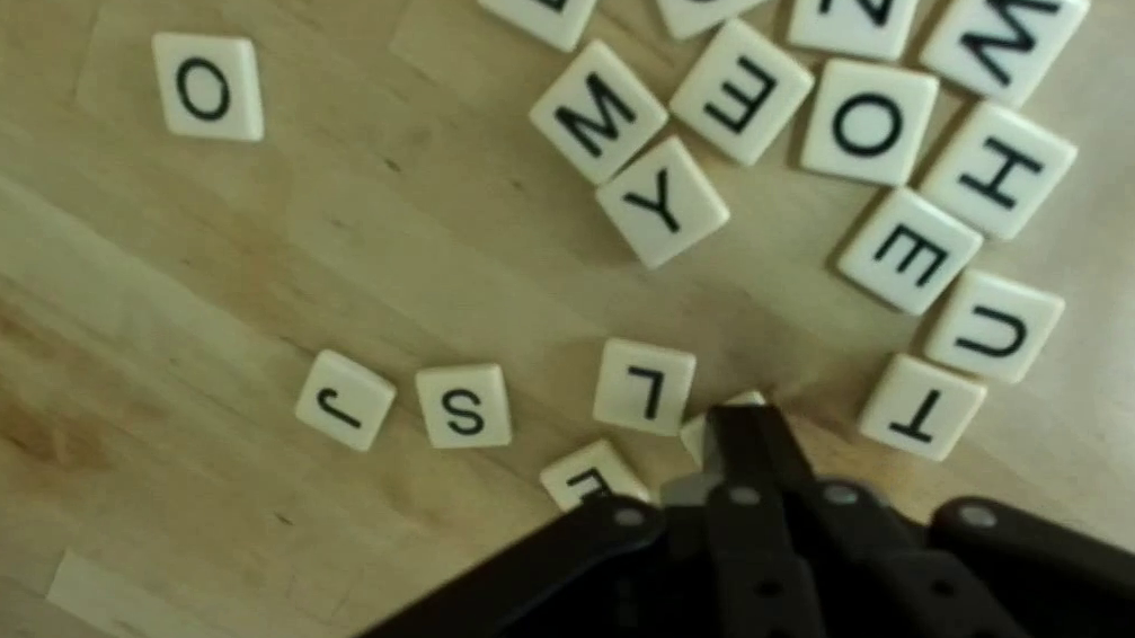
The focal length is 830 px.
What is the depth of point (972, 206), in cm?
14.5
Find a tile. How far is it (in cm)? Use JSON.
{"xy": [912, 247], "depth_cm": 15.0}
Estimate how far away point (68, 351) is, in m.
0.194
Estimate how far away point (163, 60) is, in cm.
15.5
